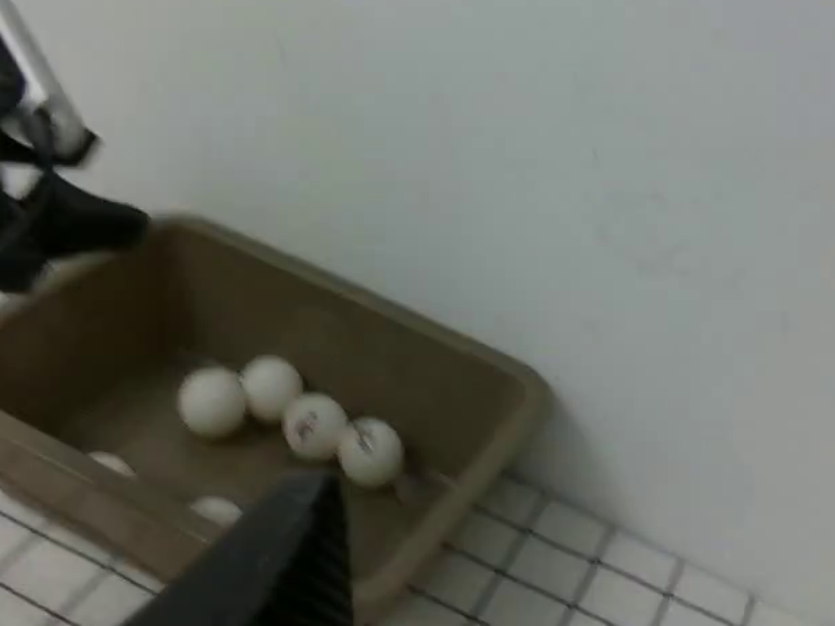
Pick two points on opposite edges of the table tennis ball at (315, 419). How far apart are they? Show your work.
True size ≈ 3.9 cm
Opposite edges: (299, 455), (327, 395)
Size in pixels = sqrt((327 - 299)^2 + (455 - 395)^2) = 66 px
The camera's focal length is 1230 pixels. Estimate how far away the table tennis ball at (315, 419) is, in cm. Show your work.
Distance from the camera = focal length * true size / size in pixels = 1230 * 3.9 / 66 = 72.7 cm
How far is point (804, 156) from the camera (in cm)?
58.7
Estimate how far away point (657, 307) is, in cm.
66.8
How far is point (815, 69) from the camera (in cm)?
56.3
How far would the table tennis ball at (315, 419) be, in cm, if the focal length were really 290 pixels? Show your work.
Distance from the camera = focal length * true size / size in pixels = 290 * 3.9 / 66 = 17.1 cm
